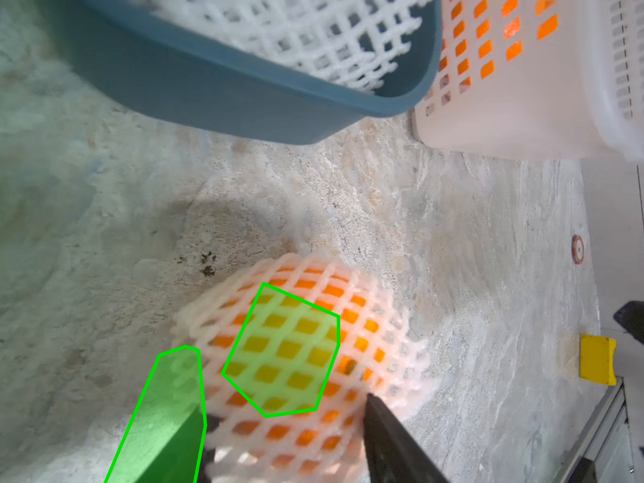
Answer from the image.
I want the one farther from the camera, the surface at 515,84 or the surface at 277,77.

the surface at 515,84

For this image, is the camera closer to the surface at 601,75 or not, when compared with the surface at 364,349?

no

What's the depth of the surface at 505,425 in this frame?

roughly 27.7 centimetres

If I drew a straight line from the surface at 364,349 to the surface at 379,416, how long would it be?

roughly 2.0 centimetres

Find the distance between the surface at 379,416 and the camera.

roughly 8.0 centimetres

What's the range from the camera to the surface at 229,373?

roughly 8.3 centimetres

